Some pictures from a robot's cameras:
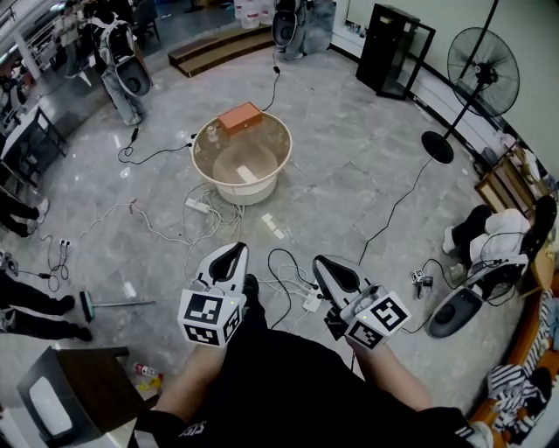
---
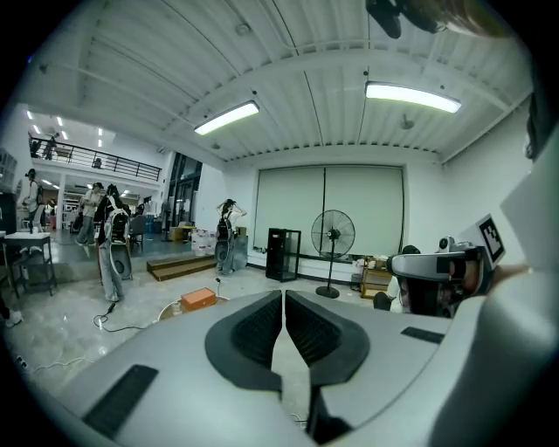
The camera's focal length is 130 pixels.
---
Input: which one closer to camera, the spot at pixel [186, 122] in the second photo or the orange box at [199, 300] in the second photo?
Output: the orange box at [199, 300] in the second photo
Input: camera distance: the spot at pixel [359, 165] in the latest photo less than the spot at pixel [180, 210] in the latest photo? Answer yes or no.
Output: yes
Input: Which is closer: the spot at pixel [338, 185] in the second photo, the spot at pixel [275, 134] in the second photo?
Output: the spot at pixel [275, 134] in the second photo
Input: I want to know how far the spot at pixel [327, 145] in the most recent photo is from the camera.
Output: 254 cm
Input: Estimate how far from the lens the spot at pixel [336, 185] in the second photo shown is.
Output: 272 cm
